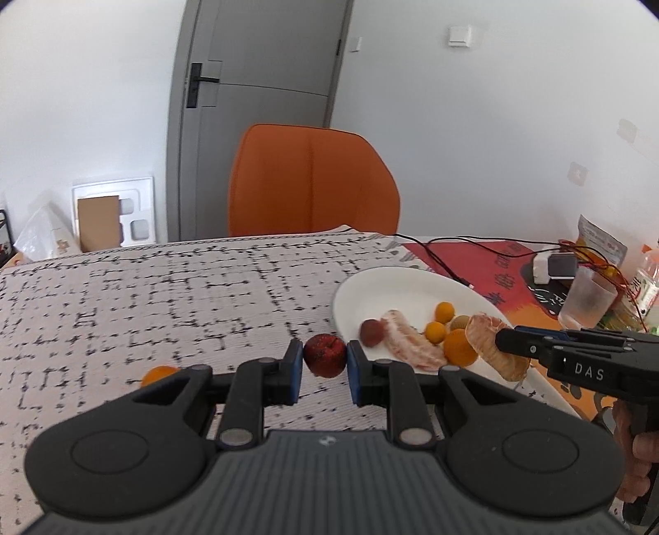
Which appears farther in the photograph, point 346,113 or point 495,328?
point 346,113

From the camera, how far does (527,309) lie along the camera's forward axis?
0.426m

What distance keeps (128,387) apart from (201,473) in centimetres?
20.0

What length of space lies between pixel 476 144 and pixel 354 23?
3.583 ft

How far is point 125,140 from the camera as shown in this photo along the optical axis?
1.151 metres

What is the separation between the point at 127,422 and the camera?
5.5cm

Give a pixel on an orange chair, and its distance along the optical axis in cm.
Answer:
(313, 185), 76.3 cm

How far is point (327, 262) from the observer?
41.3 centimetres

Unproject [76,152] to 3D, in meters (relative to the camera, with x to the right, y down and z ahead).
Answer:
(-1.234, -0.603, 1.038)

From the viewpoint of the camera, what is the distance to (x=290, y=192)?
0.709 m

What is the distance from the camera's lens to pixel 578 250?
511mm

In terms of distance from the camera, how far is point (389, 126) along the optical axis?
120.3cm

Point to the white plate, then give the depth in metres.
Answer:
(396, 288), 0.352 metres

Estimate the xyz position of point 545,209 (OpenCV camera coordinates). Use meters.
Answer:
(0.604, -0.181, 0.674)

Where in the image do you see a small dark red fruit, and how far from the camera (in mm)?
[325,355], 135 mm

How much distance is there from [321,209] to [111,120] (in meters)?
1.202

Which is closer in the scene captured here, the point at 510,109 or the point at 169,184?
the point at 510,109

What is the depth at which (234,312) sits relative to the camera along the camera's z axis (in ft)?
0.981

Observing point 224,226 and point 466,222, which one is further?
point 224,226

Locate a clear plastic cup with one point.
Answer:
[589,303]

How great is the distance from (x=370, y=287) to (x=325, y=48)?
1.607 metres

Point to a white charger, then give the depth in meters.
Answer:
[552,266], 0.495 meters
